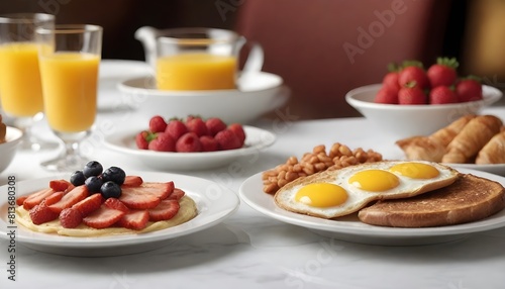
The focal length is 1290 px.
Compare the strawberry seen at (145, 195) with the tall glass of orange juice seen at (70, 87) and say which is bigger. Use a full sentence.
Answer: Looking at the strawberry seen at (145, 195) and the tall glass of orange juice seen at (70, 87), the one that is larger in reality is the tall glass of orange juice.
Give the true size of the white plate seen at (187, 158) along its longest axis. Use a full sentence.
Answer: The span of the white plate seen at (187, 158) along its longest direction is 0.19 meters.
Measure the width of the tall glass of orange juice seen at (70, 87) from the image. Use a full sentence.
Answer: To fit around the tall glass of orange juice seen at (70, 87), the fingers should spread 0.07 meters.
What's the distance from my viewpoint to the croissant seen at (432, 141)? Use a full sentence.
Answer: The estimated depth of the croissant seen at (432, 141) from the camera is 1.50 meters.
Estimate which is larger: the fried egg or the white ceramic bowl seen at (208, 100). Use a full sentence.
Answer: Between the fried egg and the white ceramic bowl seen at (208, 100), the one that would be longer end to end is the white ceramic bowl.
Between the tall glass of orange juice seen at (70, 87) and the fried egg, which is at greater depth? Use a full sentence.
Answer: Comparing the fried egg and the tall glass of orange juice seen at (70, 87), the more distant object is the tall glass of orange juice.
